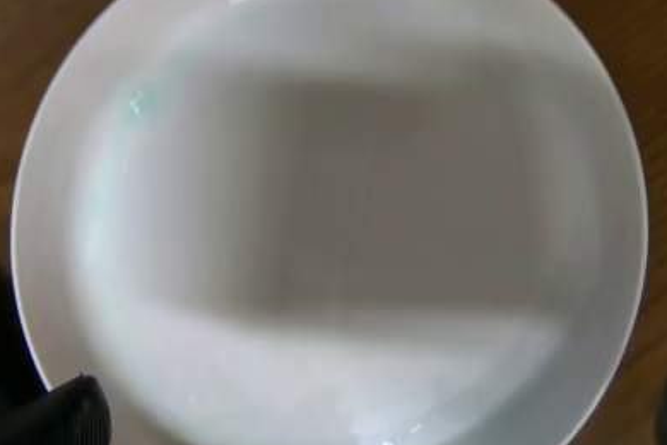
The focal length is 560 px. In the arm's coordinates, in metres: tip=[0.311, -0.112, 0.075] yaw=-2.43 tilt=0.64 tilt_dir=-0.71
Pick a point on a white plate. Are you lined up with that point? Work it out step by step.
White plate: at (329, 219)
Going straight down, the gripper lands at: (401, 380)
Offset right in the picture: about -0.024 m
Offset up in the picture: about 0.052 m
Picture right, in the arm's axes = (cos(yaw), sin(yaw)) = (cos(-2.43), sin(-2.43)) = (-0.757, -0.653)
Picture up, in the arm's axes = (-sin(yaw), cos(yaw)) = (0.653, -0.757)
Move = offset right * picture right + offset up * picture up = -0.024 * (-0.757, -0.653) + 0.052 * (0.653, -0.757) = (0.052, -0.024) m
Goal = tip + move = (0.311, -0.112) + (0.052, -0.024) = (0.363, -0.136) m
Length of the move = sqrt(0.052^2 + (-0.024)^2) = 0.057 m
Lined up (within 0.02 m)? 0.057 >= 0.02, so no
